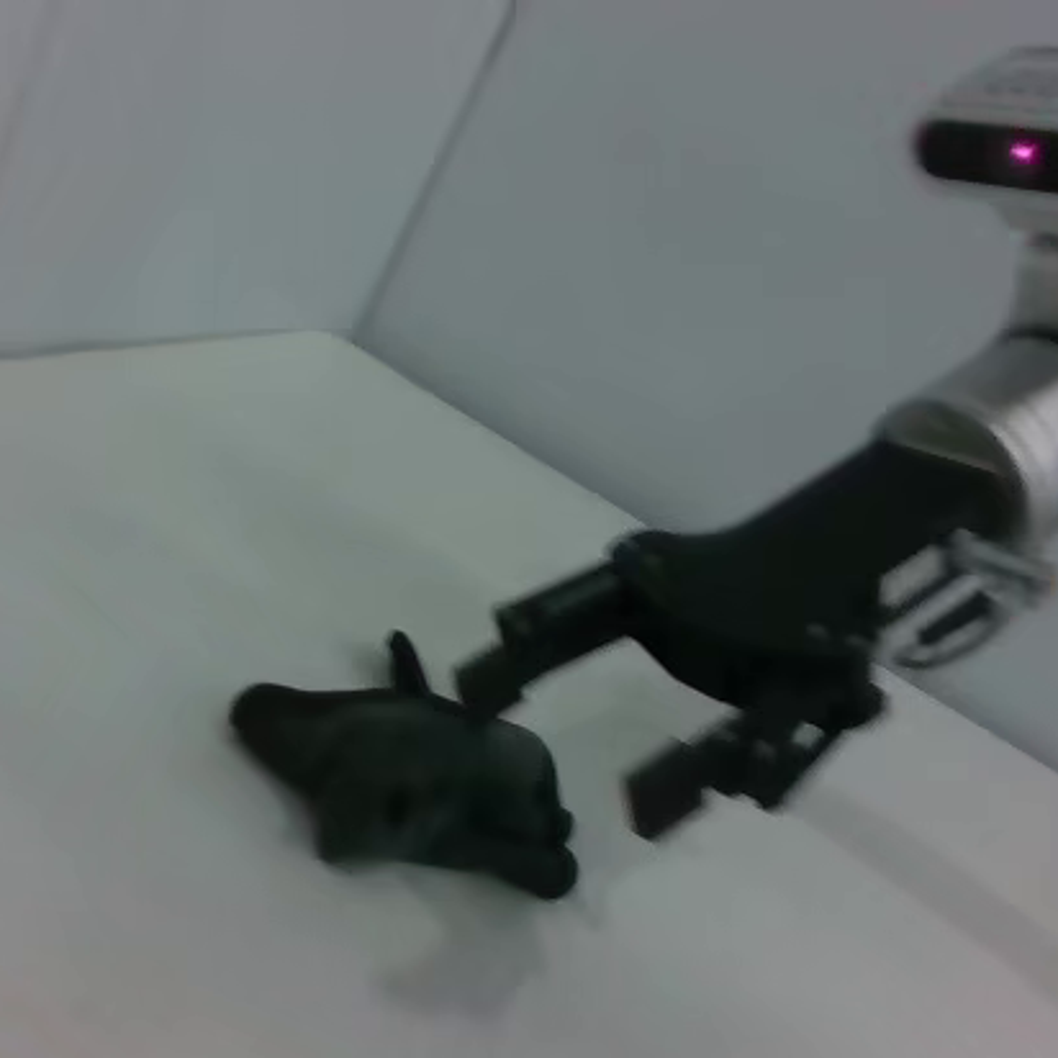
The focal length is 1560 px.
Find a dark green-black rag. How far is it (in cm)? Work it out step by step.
Location: (417, 784)
Edges: (284, 686), (561, 898)
Apparent span = √((561 - 284)² + (898 - 686)²) = 349 px
Actual span ≈ 11.0 cm
Distance = focal length · actual span / apparent span = 1560 · 11.0 / 349 = 49.2 cm
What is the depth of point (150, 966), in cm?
38.5
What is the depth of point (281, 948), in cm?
41.4
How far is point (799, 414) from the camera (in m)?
0.862
